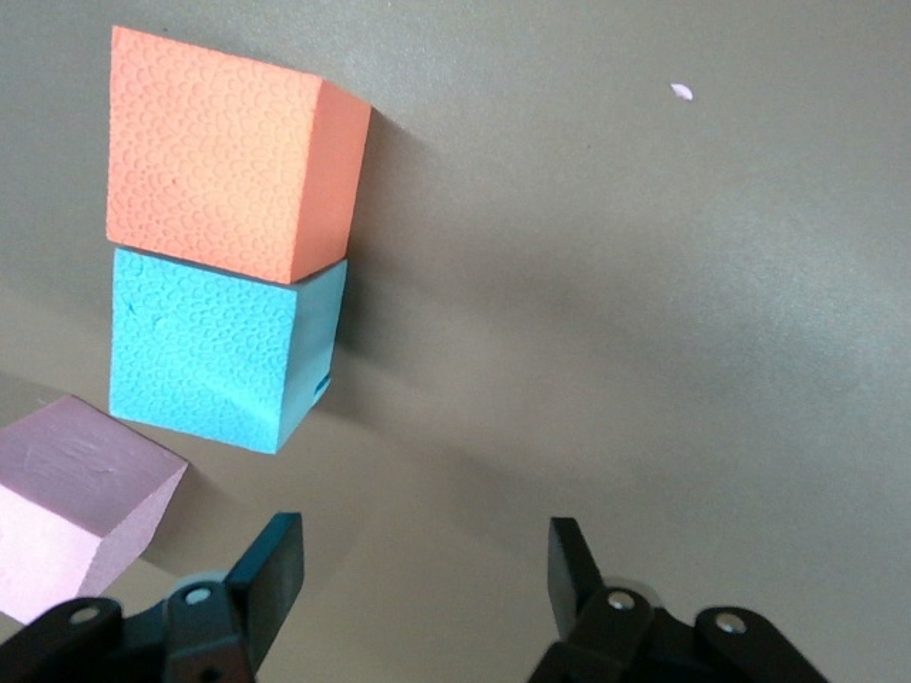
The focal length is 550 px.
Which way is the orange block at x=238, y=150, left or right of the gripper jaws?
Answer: left
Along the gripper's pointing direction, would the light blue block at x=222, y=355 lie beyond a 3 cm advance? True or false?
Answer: false
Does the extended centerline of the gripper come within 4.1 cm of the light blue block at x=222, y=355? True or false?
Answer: false
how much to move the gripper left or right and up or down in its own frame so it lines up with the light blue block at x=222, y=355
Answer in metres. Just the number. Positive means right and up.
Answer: [-0.066, 0.059]
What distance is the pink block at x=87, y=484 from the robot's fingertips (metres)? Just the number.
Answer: 0.153
